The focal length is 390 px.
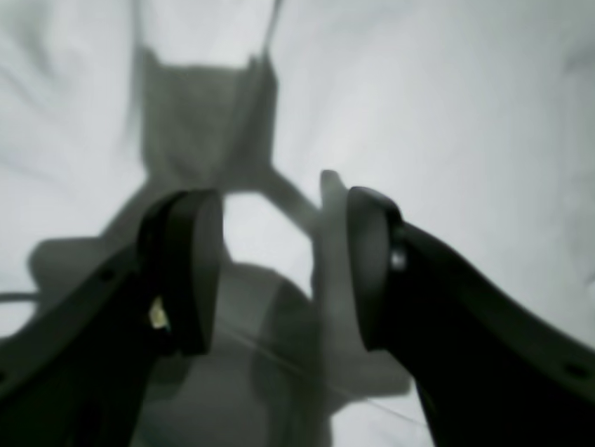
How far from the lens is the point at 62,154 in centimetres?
11.4

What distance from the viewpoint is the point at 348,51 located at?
14.1 cm

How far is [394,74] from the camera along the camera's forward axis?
14.8 cm

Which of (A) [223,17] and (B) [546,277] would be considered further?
(B) [546,277]

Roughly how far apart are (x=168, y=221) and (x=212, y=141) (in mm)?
54

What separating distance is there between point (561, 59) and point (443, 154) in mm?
70

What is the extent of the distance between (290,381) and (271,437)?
0.078ft

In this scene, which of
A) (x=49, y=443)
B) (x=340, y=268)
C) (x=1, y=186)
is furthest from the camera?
(x=340, y=268)

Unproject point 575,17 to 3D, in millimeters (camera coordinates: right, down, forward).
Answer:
(119, -88, 170)

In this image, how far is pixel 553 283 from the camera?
0.185m

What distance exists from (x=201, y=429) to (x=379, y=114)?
13.5 cm

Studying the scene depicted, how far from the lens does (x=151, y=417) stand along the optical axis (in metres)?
0.133

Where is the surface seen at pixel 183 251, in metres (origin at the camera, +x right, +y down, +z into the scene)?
(-0.024, 0.006, 0.081)

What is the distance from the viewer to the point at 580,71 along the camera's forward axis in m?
0.174

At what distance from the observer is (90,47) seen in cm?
11.2

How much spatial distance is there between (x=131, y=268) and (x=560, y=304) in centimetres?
19.5

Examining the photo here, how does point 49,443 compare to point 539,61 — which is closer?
point 49,443

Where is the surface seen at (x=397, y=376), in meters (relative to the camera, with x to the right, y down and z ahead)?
(0.042, 0.065, 0.165)

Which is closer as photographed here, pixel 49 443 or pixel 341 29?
pixel 49 443

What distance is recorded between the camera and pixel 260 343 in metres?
0.144

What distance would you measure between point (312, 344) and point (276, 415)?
1.21 inches

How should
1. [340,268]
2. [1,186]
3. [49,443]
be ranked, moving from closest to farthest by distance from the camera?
[49,443] < [1,186] < [340,268]

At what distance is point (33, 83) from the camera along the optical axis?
10.9 cm
